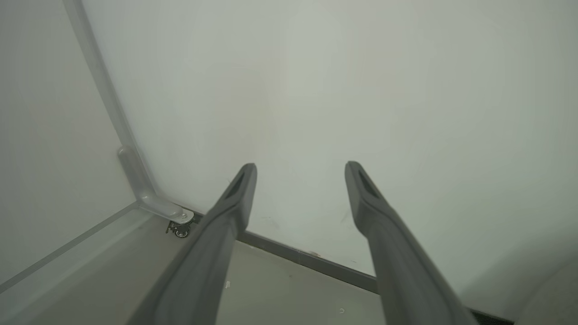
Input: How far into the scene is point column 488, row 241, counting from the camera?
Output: 29.8 cm
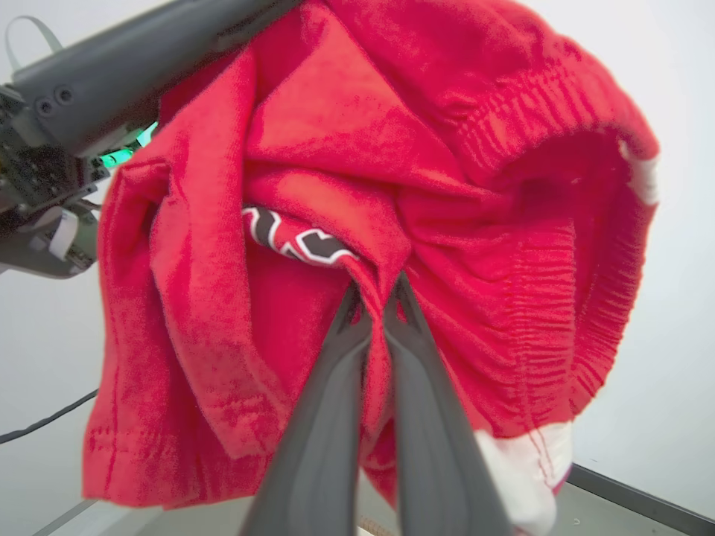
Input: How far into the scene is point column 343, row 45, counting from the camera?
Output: 9.5 cm
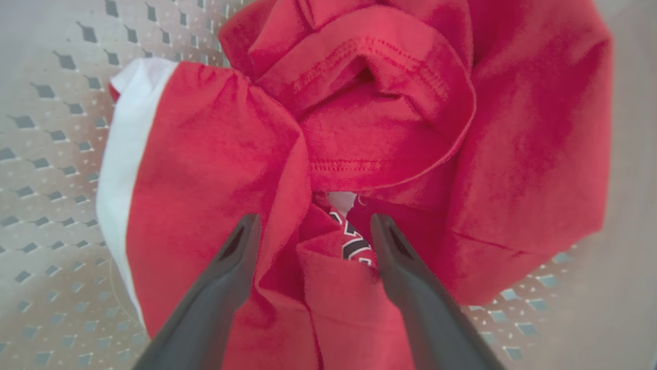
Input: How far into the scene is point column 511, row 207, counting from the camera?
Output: 11.3 cm
